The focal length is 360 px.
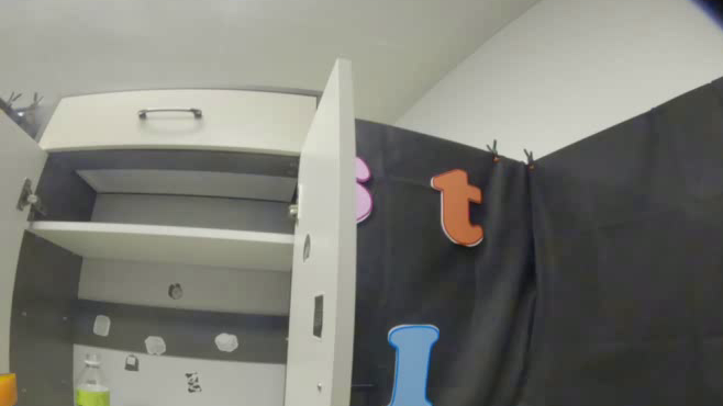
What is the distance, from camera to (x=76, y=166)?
538 mm

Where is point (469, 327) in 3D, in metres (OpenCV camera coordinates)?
(0.332, 0.393, 0.939)

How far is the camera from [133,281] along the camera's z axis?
2.135 ft

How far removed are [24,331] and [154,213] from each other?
0.43m

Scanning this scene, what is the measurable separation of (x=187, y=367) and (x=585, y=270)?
113.9 centimetres

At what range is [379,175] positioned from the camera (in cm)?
101.1

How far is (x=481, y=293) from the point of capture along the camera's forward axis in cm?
98.7

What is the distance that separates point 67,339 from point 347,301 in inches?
28.15

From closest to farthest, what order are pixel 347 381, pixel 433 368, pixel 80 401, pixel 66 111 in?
pixel 347 381 < pixel 80 401 < pixel 66 111 < pixel 433 368

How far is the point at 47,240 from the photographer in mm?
475

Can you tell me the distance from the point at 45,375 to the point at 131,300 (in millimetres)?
287

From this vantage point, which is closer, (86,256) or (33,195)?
(33,195)

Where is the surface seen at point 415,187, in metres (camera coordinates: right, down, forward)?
(0.162, -0.057, 1.040)

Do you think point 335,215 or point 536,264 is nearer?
point 335,215

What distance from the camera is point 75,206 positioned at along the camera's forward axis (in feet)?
1.91

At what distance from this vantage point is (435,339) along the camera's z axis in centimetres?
88.6

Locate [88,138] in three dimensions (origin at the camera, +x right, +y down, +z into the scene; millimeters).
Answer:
(-476, -169, 492)

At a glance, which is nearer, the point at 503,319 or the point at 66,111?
the point at 66,111

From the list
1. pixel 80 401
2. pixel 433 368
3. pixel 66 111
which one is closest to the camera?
pixel 80 401

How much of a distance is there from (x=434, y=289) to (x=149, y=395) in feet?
2.64

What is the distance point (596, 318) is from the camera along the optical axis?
812 mm

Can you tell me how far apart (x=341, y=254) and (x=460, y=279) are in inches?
31.76

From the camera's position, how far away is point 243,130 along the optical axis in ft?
1.89
